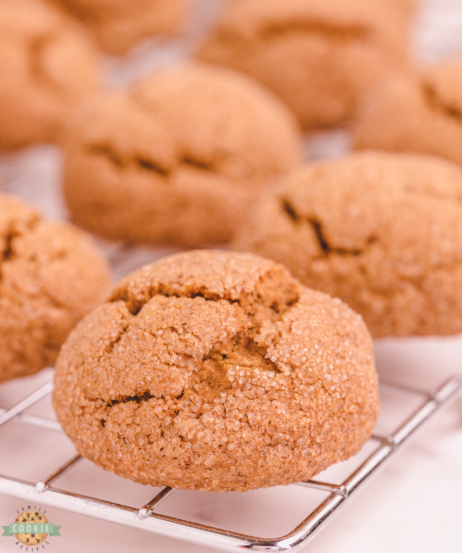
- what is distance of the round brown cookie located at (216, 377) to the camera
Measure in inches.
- roughly 7.6 inches
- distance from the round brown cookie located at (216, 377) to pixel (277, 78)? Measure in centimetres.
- roughly 17.3 centimetres
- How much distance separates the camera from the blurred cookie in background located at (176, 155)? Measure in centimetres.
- roughly 28.5 centimetres
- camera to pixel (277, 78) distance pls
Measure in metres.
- roughly 0.350 metres
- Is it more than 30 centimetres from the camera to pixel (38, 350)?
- no
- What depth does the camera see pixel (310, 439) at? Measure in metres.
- roughly 0.193 metres
